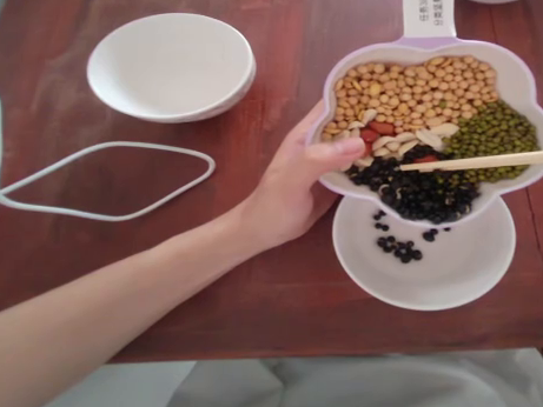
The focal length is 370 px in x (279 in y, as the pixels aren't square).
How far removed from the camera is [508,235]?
23.3cm

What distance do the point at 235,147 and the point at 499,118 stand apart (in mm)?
214

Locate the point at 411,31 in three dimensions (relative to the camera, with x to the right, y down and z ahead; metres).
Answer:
(0.072, -0.120, 0.168)

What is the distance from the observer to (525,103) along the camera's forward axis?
0.18 m

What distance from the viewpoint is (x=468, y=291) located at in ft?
0.79

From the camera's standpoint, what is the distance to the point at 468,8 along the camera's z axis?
289 mm

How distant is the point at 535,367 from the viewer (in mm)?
443

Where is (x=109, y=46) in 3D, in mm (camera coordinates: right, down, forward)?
(-121, -153, 280)

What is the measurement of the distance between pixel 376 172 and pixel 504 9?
0.28 meters

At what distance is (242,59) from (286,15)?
0.383ft

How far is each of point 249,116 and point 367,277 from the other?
194 mm

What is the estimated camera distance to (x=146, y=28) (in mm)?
272

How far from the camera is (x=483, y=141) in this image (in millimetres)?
201

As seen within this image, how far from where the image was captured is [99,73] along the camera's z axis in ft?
0.93

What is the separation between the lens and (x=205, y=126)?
336mm

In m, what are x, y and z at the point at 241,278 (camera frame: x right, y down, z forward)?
(-0.020, 0.071, 0.329)
